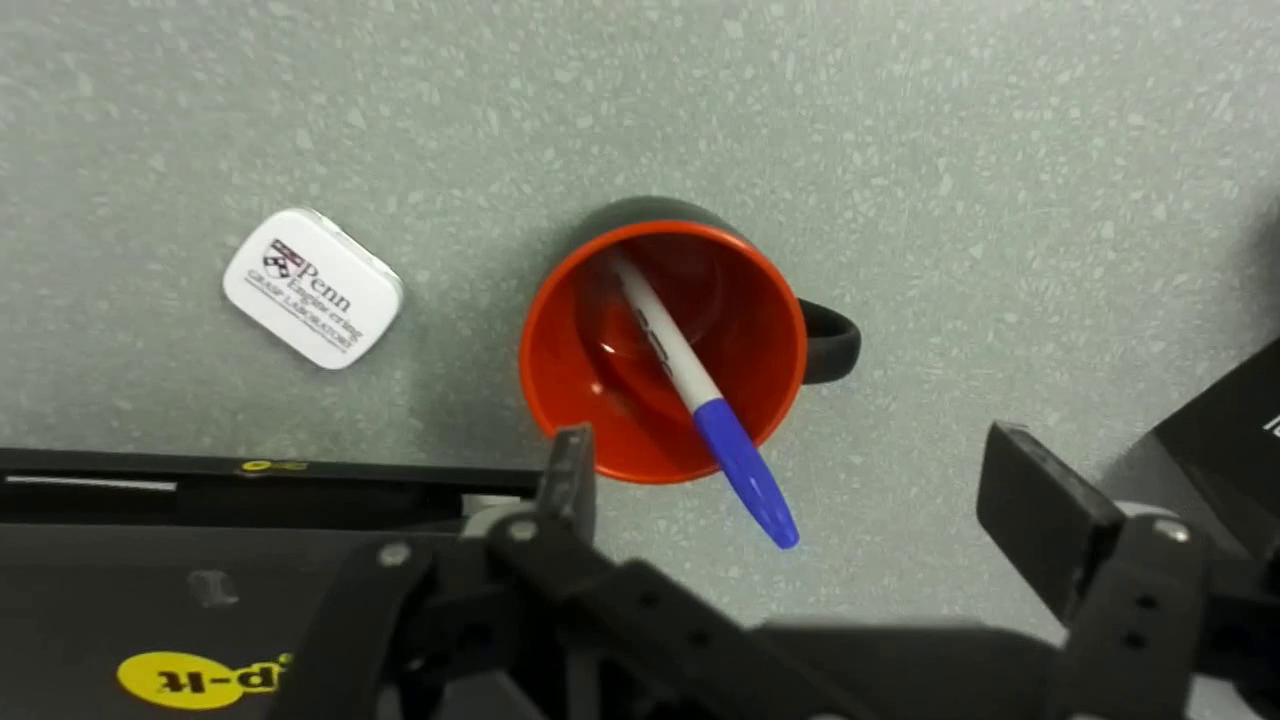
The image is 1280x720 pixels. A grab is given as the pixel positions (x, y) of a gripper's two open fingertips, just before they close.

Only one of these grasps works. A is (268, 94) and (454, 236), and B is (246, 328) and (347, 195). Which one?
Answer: B

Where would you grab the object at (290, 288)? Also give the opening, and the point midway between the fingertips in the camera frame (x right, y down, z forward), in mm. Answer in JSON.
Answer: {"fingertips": [[232, 215], [405, 348]], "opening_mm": 81, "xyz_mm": [-129, -32, 294]}

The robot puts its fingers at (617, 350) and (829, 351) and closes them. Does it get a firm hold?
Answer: Yes

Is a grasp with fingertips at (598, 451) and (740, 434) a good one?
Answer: No

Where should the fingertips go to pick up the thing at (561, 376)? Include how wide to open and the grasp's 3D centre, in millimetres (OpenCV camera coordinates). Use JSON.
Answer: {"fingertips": [[539, 454], [798, 431]], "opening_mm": 88, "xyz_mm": [9, 27, 248]}

